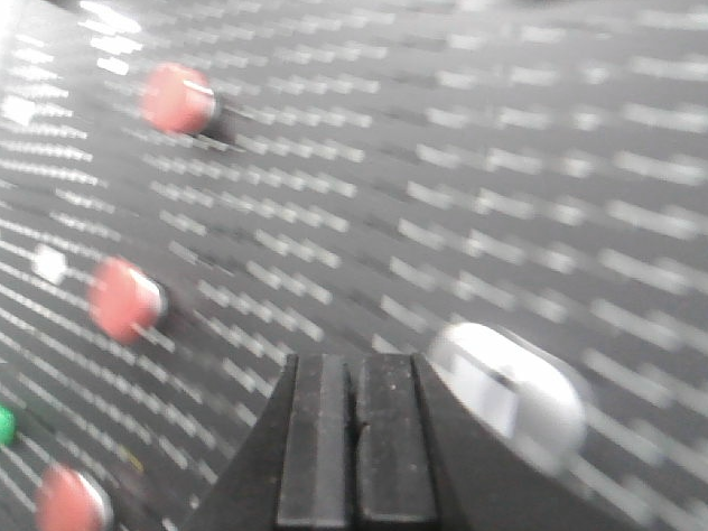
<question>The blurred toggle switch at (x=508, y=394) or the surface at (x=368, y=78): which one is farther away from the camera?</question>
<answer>The surface at (x=368, y=78).</answer>
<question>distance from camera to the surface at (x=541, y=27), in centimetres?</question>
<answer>About 19.3 cm.</answer>
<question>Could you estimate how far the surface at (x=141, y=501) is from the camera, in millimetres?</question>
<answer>About 294 mm.</answer>
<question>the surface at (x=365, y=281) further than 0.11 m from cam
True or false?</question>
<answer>True.</answer>
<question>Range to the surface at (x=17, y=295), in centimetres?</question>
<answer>About 41.8 cm.</answer>
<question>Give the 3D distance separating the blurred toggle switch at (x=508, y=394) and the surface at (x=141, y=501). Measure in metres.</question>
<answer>About 0.211 m.</answer>
